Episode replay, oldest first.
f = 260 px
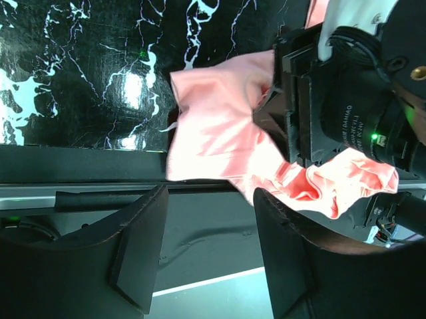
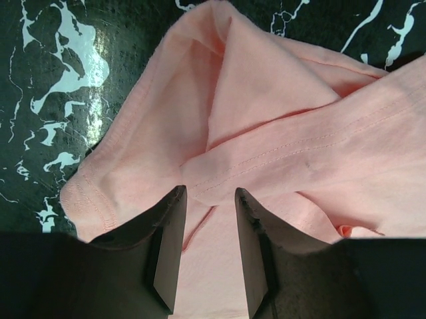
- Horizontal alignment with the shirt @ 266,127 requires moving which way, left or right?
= right
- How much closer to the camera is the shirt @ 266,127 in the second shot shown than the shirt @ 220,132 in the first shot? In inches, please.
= 4.0
